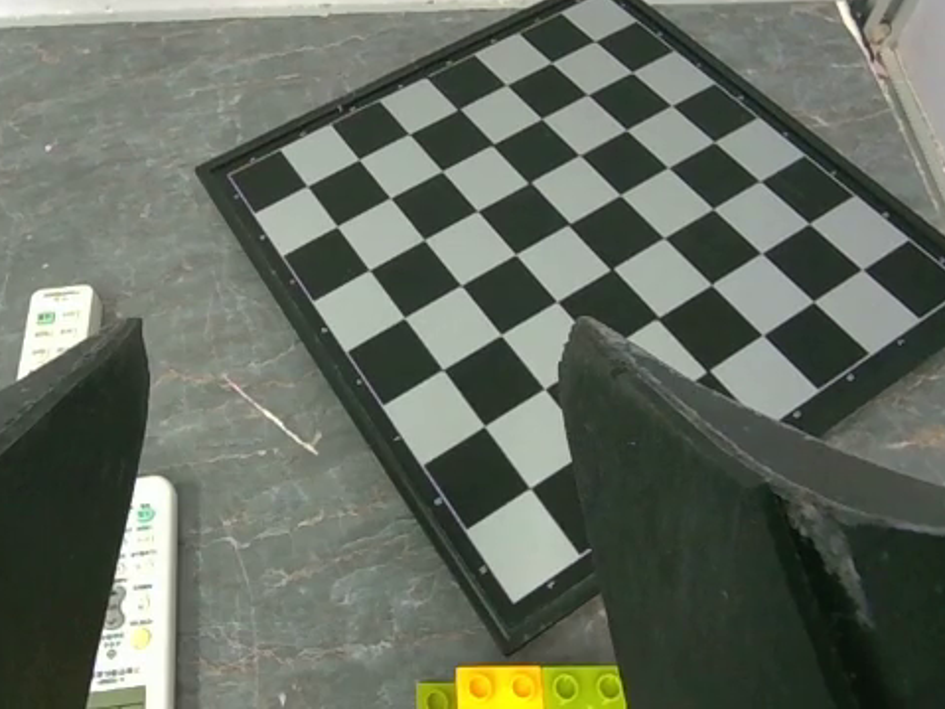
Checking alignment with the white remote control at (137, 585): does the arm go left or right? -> left
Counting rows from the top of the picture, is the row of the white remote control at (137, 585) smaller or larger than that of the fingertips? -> larger
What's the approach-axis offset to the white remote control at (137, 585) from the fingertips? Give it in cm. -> roughly 3.6 cm
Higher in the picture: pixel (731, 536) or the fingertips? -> the fingertips
